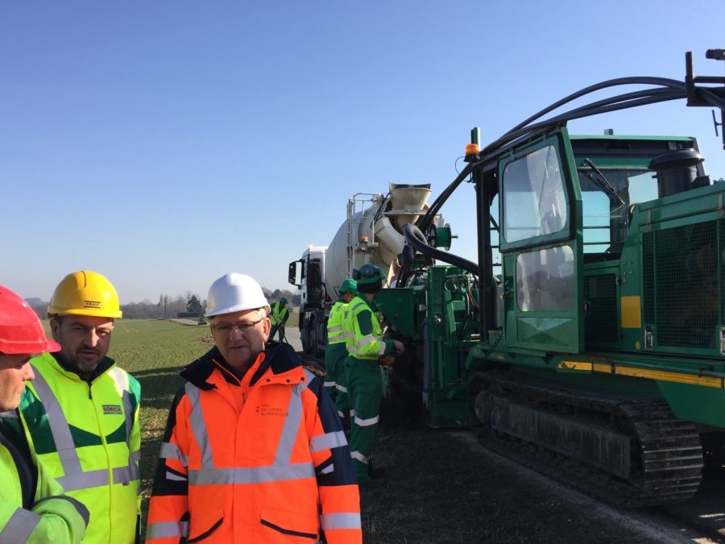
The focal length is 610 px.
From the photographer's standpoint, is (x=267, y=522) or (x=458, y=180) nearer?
(x=267, y=522)

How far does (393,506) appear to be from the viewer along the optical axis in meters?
5.57

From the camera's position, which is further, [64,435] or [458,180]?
[458,180]

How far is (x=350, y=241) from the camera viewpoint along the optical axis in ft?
45.3

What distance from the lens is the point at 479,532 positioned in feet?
15.8

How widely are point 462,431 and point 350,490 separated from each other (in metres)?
6.27

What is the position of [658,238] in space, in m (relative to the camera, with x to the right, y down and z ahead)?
(2.26, -0.26, 4.64)

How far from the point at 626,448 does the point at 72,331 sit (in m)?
3.71

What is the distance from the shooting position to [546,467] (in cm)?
547

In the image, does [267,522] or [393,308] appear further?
[393,308]

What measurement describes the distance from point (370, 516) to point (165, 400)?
7391 mm

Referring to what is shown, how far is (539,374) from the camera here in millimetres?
5788

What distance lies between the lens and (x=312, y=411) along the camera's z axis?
7.73 ft

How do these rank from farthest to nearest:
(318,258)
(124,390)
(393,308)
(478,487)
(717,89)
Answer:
(318,258) > (393,308) > (478,487) > (717,89) > (124,390)

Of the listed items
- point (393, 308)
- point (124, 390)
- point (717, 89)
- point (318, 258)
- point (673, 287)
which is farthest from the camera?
point (318, 258)

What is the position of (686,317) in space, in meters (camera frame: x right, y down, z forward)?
(2.35, 0.33, 4.40)

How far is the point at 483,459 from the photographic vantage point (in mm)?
6809

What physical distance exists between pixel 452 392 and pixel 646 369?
319 centimetres

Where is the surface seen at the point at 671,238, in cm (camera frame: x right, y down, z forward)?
(232, -25, 455)

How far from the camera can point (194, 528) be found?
2255mm

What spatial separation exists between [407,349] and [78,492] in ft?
21.8

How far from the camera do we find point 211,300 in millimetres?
2539

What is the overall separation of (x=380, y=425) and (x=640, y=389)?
4.79 metres
